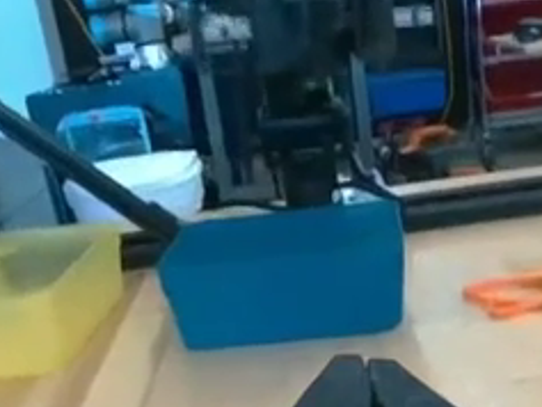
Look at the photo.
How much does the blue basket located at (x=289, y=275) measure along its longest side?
About 0.175 meters
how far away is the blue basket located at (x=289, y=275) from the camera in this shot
About 0.530 meters
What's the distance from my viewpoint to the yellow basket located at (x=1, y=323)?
About 0.540 meters
